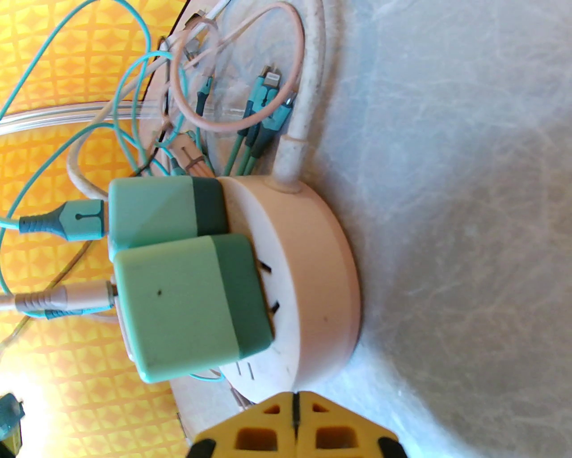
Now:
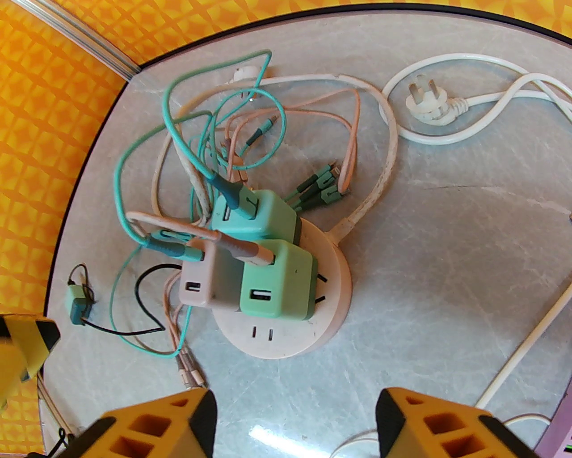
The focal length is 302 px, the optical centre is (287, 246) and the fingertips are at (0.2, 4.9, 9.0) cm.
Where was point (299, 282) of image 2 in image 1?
[176, 307]
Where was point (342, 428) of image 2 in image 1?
out of view
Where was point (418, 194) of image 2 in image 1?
[398, 25]
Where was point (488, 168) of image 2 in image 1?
out of view
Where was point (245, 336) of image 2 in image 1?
[234, 373]
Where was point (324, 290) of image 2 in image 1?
[274, 289]
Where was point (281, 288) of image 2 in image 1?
[135, 333]
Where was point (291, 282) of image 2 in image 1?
[154, 316]
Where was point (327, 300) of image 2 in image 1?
[283, 307]
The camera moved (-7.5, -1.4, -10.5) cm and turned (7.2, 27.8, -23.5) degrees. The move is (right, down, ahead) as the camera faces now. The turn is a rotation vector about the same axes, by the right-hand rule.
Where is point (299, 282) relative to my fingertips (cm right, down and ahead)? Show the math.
Same point in image 1: (176, 307)
Lens distortion: small
With the camera's turn undone = (176, 307) rotated by (-7.2, -27.8, 23.5) degrees = (-89, 270)
Parallax in x = -89 − 299 = -388 px
Pixels from centre = -89 − 287 = -376 px
Depth = (focal length × move right − pixels from centre × move ahead) ÷ parallax = (302 × (-7.5) − (-376) × (-10.5)) ÷ (-388) = (-2265 − 3948) ÷ (-388) = -6213 ÷ (-388) = 16.0 cm
Right of the camera = (x − centre x) × depth ÷ focal length = (299 − 287) × 16.0 ÷ 302 = 0.6 cm
Down from the camera = (y − centre y) × depth ÷ focal length = (282 − 246) × 16.0 ÷ 302 = 1.9 cm
Offset = (right, down, depth) − fingertips = (0.6, 1.9, 16.0) − (0.2, 4.9, 9.0) = (0.4, -3.0, 7.0) cm
Is that point where the fingertips would close? no
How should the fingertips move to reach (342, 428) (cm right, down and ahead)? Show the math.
Same point in image 1: out of view, so can't triangulate
Depth by eye ≈ 18.0 cm
Right of the camera ≈ 3.9 cm
Down from the camera ≈ 12.9 cm
Offset = (right, down, depth) − fingertips = (3.9, 12.9, 18.0) − (0.2, 4.9, 9.0) = (3.7, 8.0, 9.0) cm
Is that point where the fingertips would close? no
